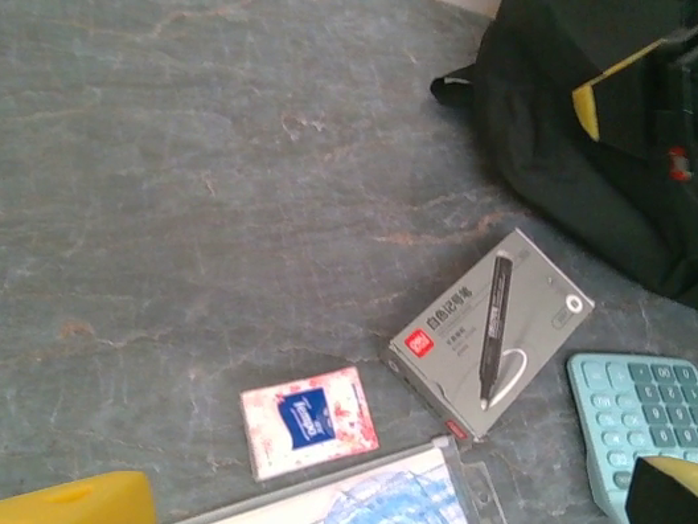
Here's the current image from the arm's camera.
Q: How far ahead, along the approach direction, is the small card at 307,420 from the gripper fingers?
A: Still 178 millimeters.
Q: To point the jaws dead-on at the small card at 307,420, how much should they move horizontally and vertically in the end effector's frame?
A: You'd move 49 millimeters left and 133 millimeters down.
